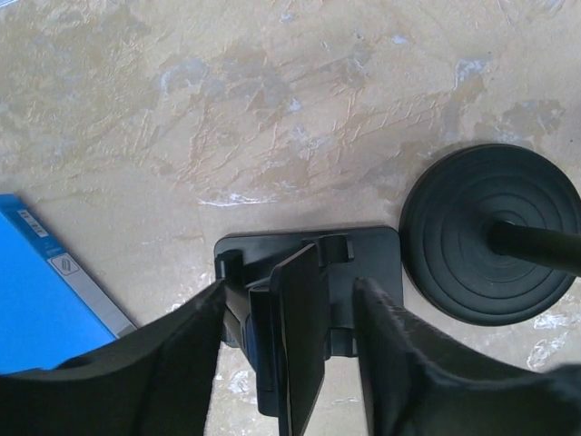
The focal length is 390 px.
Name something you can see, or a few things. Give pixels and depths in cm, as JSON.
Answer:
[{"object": "table", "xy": [289, 109], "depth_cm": 24.2}, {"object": "phone stand", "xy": [376, 259], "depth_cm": 23.6}]

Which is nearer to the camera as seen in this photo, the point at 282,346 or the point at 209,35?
the point at 282,346

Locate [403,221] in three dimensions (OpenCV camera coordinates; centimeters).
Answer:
(6.9, 0.2, 23.3)

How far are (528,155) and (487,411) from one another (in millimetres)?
217

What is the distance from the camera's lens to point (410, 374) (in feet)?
0.260

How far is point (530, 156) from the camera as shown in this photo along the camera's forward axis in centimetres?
21.8

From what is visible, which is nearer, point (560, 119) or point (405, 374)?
point (405, 374)

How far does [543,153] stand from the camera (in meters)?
0.232

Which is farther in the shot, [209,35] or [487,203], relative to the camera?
[209,35]

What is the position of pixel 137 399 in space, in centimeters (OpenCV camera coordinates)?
(-2.9, 3.4, 7.5)

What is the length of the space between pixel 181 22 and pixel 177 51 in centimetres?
1.8

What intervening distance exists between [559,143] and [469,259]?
95 millimetres

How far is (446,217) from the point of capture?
22.2 centimetres

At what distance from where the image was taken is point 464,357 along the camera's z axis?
77 mm

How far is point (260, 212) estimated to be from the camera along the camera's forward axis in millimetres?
247

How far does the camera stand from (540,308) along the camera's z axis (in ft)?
0.734

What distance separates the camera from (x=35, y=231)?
247 mm

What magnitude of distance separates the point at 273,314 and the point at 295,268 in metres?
0.025
